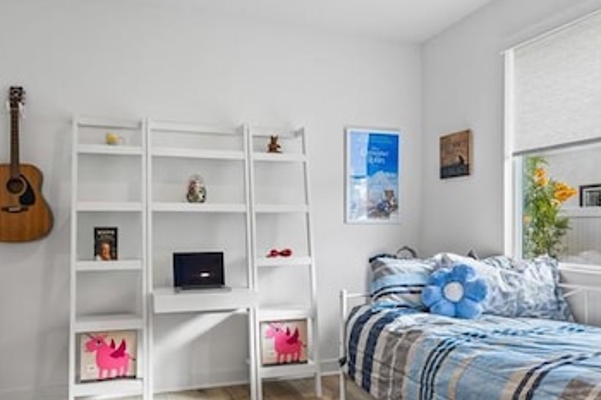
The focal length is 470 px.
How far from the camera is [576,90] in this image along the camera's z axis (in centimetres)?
288

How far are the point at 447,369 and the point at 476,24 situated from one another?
2.50 meters

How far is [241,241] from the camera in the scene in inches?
130

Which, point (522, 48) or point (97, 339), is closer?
point (97, 339)

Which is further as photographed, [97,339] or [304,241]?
[304,241]

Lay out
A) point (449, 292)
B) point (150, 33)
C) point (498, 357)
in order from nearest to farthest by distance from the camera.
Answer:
1. point (498, 357)
2. point (449, 292)
3. point (150, 33)

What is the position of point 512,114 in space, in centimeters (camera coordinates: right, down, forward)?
(135, -54, 324)

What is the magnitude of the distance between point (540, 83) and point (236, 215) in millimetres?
2084

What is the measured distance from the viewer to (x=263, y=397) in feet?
9.74

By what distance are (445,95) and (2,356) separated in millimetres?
3548

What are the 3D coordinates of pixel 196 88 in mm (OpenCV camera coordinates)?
(-727, -757, 3264)

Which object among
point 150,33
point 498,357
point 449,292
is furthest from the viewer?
point 150,33

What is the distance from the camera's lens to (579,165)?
114 inches

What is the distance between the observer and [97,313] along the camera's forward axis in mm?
2879

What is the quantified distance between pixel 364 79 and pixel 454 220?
1.27 metres

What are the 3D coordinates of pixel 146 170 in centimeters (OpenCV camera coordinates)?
(-96, -17, 286)

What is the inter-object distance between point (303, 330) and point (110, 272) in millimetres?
1330

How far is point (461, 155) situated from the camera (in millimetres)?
3553

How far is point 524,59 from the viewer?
10.5 feet

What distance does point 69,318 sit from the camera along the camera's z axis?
2736 millimetres

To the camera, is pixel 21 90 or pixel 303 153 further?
pixel 303 153

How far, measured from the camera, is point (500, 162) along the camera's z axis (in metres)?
3.27

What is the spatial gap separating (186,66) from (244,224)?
1151mm
